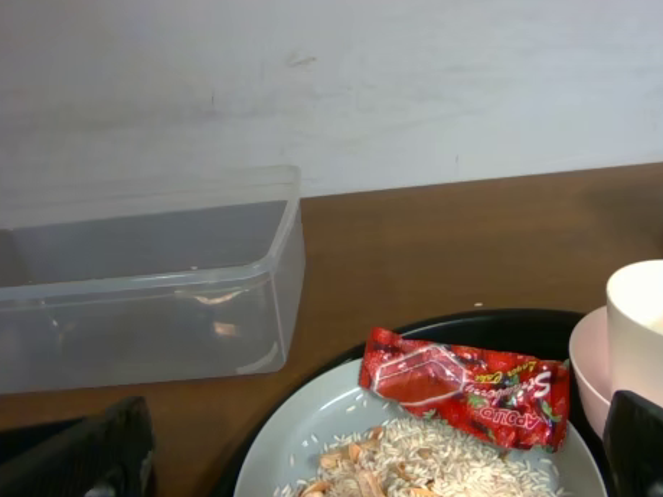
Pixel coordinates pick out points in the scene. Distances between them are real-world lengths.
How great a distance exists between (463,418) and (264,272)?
0.477 ft

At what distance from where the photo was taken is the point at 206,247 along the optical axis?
19.28 inches

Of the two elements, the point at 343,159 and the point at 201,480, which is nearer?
the point at 201,480

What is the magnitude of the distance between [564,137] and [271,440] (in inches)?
20.62

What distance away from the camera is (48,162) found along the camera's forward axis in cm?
61.5

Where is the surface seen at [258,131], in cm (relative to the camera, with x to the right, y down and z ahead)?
(-8.8, -14.4, 59.1)

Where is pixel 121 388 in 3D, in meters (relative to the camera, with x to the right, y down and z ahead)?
(-0.153, 0.103, 0.360)

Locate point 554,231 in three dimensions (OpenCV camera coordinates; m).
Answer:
(0.236, -0.019, 0.473)

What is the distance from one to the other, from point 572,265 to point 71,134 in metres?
0.59

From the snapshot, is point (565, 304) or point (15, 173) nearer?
point (565, 304)

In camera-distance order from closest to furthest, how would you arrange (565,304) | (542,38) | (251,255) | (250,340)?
1. (250,340)
2. (565,304)
3. (251,255)
4. (542,38)

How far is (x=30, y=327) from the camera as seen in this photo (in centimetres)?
32.4

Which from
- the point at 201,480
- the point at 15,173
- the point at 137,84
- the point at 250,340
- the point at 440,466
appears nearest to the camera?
the point at 440,466

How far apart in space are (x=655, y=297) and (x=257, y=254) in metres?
0.35

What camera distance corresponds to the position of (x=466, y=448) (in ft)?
0.83

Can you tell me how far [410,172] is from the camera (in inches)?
24.04

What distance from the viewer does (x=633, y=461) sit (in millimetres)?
80

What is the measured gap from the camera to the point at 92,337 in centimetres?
33.0

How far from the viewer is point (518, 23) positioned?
521mm

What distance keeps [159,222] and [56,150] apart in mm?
225

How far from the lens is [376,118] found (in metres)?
0.58

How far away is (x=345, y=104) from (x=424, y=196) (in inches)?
5.87

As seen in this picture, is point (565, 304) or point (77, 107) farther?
point (77, 107)
